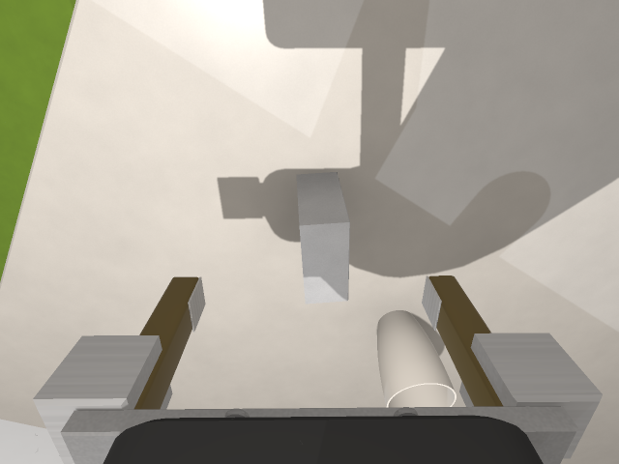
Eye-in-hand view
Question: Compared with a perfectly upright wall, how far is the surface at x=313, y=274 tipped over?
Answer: around 90°

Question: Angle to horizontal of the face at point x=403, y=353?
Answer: around 86°

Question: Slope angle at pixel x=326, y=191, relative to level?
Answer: around 90°

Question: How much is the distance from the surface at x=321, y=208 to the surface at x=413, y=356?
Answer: around 0.154 metres

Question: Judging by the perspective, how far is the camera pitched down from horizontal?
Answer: around 54°

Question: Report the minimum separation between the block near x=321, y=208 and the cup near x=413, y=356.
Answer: around 0.090 metres

